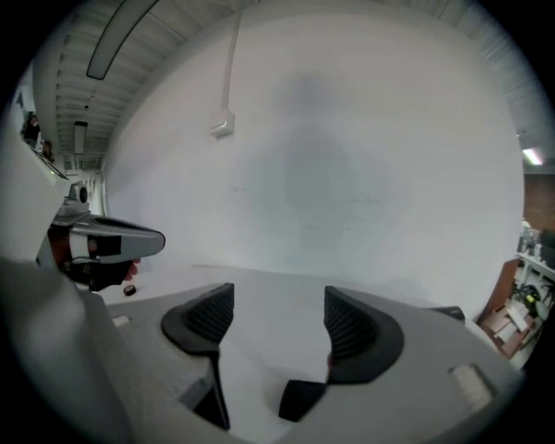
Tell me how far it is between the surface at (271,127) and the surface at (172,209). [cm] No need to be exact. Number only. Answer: 65
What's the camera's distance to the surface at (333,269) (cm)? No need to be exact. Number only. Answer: 41
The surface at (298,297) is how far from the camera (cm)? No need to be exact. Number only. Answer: 34
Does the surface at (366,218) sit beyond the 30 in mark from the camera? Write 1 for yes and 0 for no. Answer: 0
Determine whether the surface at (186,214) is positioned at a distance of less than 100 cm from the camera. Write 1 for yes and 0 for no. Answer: 1
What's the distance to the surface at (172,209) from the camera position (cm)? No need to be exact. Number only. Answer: 60
